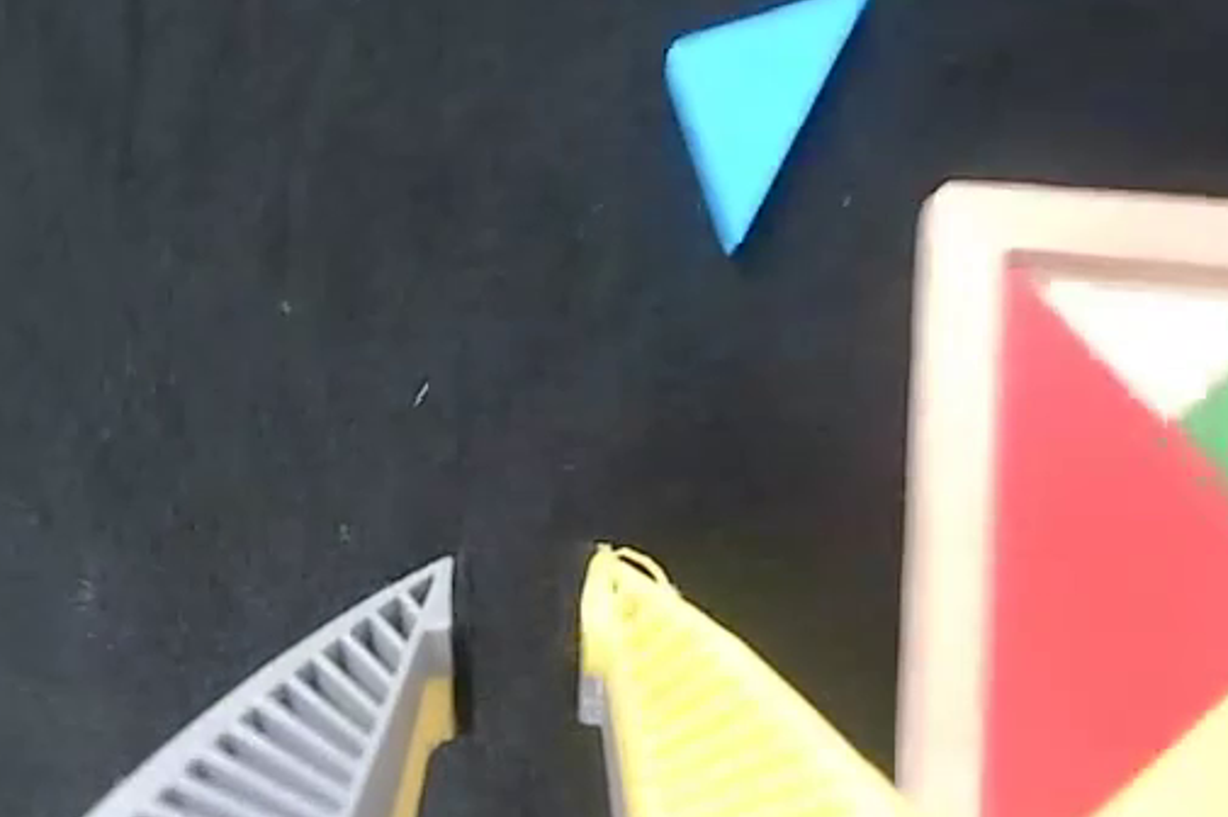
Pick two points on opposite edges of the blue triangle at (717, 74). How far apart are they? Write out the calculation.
Physical span ≈ 2.5 cm
Opposite edges: (667, 49), (805, 120)
Span in the image = √((805 - 667)² + (120 - 49)²) = 155 px
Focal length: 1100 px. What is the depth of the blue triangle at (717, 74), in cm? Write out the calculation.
Distance = focal length × physical span / span in the image = 1100 × 2.5 / 155 = 17.7 cm
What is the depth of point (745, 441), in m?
0.179
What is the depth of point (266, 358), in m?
0.185
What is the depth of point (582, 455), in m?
0.180
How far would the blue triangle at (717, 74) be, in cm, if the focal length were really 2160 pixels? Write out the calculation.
Distance = focal length × physical span / span in the image = 2160 × 2.5 / 155 = 34.8 cm
